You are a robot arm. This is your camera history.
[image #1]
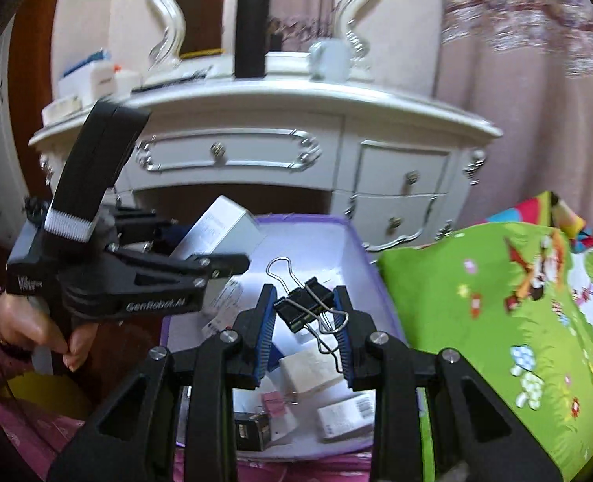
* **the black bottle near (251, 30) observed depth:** 30.2 cm
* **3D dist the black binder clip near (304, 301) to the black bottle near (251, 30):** 45.1 cm
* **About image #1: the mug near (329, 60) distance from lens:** 35.2 cm
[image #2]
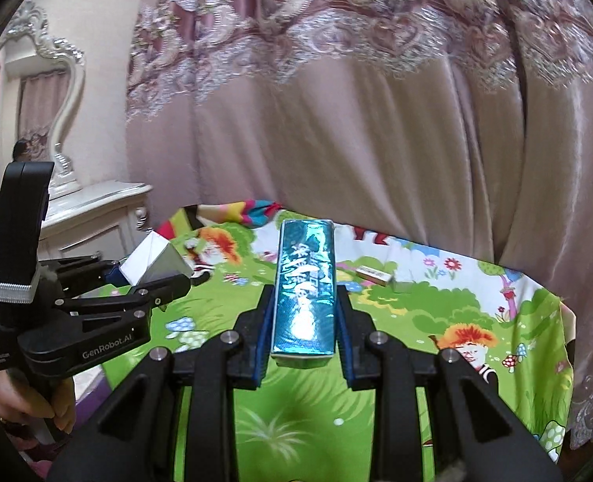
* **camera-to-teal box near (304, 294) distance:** 9.9 cm
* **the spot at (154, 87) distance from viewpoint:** 60.3 cm
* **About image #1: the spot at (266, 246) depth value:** 37.8 cm
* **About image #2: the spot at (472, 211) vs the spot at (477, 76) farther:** The spot at (472, 211)
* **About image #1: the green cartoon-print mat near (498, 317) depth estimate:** 22.0 cm
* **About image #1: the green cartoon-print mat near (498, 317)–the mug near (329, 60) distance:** 49.9 cm
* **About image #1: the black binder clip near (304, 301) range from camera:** 12.2 cm
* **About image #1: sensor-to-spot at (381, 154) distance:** 39.6 cm
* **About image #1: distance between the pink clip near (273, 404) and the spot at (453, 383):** 24.0 cm
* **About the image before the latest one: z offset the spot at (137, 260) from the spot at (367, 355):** 4.0 cm
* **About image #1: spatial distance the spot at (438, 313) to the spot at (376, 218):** 29.6 cm
